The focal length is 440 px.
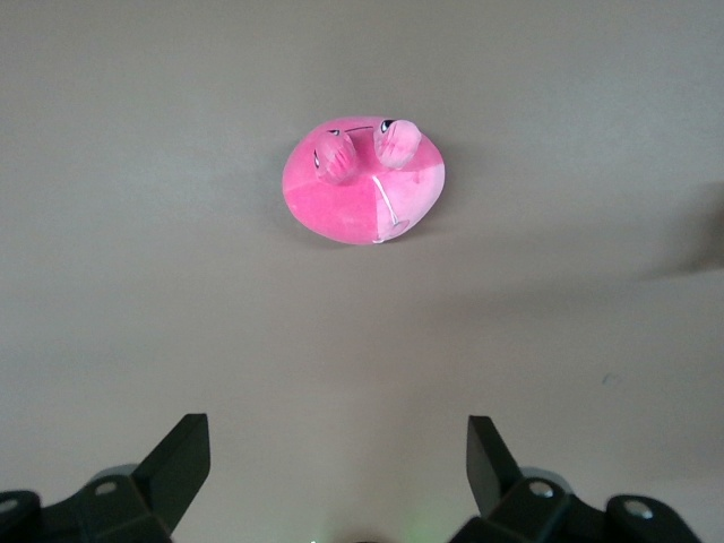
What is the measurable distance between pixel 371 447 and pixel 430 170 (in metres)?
0.422

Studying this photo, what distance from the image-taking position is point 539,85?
565mm

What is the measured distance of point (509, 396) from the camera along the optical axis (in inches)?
25.25

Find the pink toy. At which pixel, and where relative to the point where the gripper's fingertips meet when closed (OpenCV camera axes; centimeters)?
(362, 187), offset (0.7, -15.5, 29.4)

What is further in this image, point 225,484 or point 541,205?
point 225,484

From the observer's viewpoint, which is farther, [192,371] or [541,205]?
[192,371]

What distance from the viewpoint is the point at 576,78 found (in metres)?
0.563

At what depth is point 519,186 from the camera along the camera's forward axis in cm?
58.9

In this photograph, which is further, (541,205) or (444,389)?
(444,389)

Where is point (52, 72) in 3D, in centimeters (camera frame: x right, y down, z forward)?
(-41.6, -27.0, 57.8)

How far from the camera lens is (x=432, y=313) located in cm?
62.3

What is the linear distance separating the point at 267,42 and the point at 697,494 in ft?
2.954

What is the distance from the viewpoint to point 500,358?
2.071ft

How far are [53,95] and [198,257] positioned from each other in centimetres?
28.5

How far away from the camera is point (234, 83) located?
1.887ft

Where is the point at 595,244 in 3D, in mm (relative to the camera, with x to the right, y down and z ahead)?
(316, -43, 599)

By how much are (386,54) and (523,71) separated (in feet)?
0.585

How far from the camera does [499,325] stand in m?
0.623
